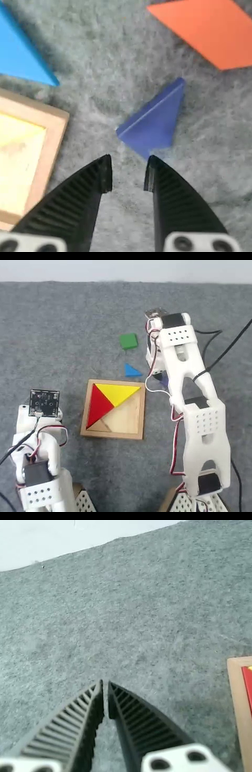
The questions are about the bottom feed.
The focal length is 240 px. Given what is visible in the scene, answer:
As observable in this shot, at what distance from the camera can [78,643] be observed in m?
0.265

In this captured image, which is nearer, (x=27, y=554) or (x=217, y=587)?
(x=217, y=587)

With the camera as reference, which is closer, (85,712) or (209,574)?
(85,712)

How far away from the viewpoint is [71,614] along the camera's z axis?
30.1cm

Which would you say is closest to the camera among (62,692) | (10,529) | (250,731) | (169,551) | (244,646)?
(250,731)

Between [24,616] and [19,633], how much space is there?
0.101 ft

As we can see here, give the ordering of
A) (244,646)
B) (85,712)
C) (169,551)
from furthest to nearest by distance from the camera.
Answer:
(169,551) > (244,646) > (85,712)

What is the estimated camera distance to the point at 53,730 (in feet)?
0.298

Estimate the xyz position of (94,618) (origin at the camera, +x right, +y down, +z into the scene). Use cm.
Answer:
(-3.8, -3.2, 28.0)

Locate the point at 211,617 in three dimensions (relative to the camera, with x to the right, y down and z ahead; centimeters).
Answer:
(8.0, -2.6, 22.2)

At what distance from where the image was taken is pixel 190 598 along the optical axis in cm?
24.6

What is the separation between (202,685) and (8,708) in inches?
7.67

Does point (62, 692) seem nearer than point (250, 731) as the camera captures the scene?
No

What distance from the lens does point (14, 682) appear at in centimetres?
26.5

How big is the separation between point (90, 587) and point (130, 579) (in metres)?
0.059

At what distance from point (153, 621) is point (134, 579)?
0.079 m

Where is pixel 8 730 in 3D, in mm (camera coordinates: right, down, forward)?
(-114, 82, 231)

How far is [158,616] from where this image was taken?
0.810ft

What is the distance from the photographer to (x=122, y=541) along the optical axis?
14.35 inches

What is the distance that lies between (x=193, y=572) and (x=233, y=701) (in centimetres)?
15.8

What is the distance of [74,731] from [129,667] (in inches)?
5.24

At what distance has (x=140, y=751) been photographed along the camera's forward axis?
8.2 centimetres

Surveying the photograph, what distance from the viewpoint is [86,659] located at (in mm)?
247
